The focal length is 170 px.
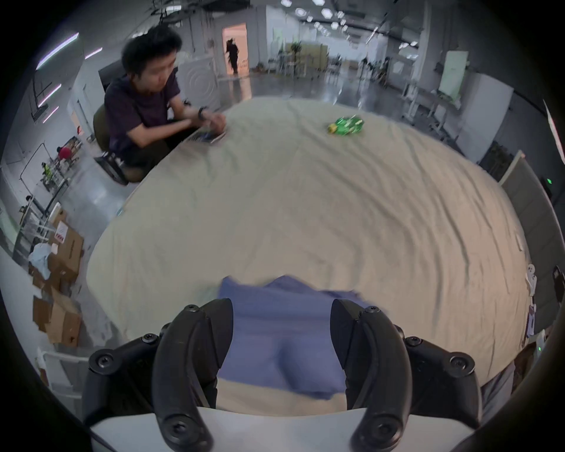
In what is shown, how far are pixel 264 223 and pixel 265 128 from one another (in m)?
0.397

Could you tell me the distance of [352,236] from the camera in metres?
0.282

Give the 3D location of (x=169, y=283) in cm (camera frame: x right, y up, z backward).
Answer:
(-19.2, -9.7, -23.4)

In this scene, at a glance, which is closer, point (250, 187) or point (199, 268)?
point (199, 268)

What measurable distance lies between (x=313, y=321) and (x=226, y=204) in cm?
26.6

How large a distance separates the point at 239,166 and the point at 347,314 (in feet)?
1.308

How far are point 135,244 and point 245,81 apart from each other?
5386mm

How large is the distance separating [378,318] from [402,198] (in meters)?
0.374

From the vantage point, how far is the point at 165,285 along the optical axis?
233 millimetres

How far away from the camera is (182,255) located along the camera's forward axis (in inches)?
10.40

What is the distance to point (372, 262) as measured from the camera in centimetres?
25.4

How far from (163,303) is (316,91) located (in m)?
3.960

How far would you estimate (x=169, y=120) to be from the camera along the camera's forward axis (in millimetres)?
544

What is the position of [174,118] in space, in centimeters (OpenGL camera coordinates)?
(-48.7, 48.9, -54.9)

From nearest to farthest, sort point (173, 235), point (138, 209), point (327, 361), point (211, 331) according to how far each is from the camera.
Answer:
point (211, 331) → point (327, 361) → point (173, 235) → point (138, 209)

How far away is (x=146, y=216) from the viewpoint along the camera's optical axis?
0.316m

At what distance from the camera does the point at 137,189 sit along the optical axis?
376 millimetres

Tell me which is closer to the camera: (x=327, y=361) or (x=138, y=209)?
(x=327, y=361)

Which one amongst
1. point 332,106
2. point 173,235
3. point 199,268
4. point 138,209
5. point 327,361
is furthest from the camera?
point 332,106

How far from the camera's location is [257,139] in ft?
1.541

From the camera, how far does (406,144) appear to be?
49.7 cm

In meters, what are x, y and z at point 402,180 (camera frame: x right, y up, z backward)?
(0.323, 0.125, -0.369)

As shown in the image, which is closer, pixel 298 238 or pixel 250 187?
pixel 298 238
